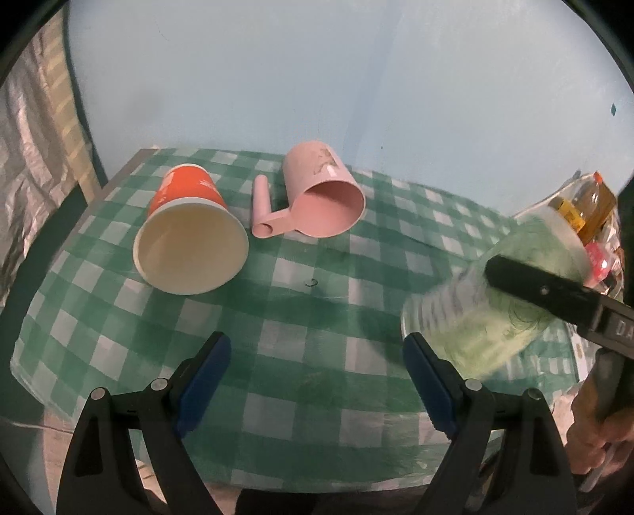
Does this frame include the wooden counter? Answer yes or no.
No.
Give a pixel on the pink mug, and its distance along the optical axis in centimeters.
(324, 193), 27 centimeters
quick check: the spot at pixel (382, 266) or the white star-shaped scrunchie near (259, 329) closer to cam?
I can't answer that: there isn't a white star-shaped scrunchie in the photo.
